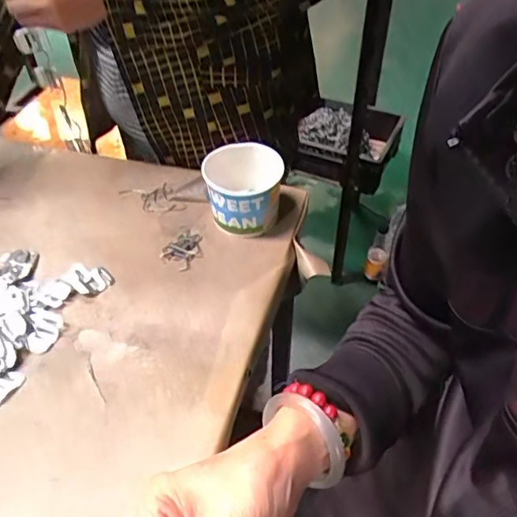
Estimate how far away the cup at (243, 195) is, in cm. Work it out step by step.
Edge pixels: (243, 142), (242, 235)
Actual size ≈ 11.1 cm
Size in pixels = √((243 - 242)² + (235 - 142)²) = 93 px
Focal length ≈ 510 px
Distance = focal length × actual size / size in pixels = 510 × 11.1 / 93 = 60.9 cm
